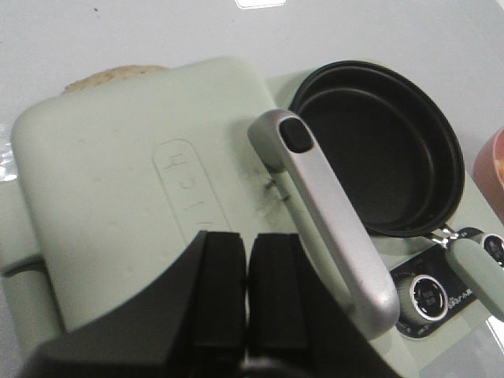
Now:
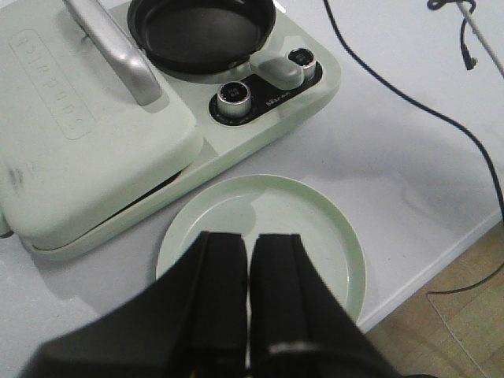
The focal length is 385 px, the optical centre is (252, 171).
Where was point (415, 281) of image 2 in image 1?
out of view
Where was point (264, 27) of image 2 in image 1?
[439, 175]
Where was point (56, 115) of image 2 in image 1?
hidden
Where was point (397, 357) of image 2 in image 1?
out of view
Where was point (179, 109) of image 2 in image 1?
[404, 357]
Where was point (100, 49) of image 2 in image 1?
[336, 262]
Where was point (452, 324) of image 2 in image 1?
out of view
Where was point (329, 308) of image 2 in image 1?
on the gripper
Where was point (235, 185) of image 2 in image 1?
out of view
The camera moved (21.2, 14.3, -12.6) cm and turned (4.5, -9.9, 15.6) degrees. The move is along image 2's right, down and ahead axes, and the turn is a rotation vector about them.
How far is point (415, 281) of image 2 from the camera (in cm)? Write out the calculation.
In image 1: out of view, so can't triangulate
Depth by eye ≈ 35.7 cm
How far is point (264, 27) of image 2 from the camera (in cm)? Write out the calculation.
In image 1: (439, 175)
Lens distortion: small
Corrected for the turn = (439, 175) rotated by (-4.5, 9.9, -15.6) degrees = (526, 141)
Disparity in x = 526 - 264 = 262 px
Pixels from centre = 526 - 252 = 274 px
Depth = (focal length · move right - pixels from centre · move ahead) / disparity = (385 · 21.2 - 274 · (-12.6)) / 262 = (8162 - (-3452.4)) / 262 = 11614.4 / 262 = 44.3 cm
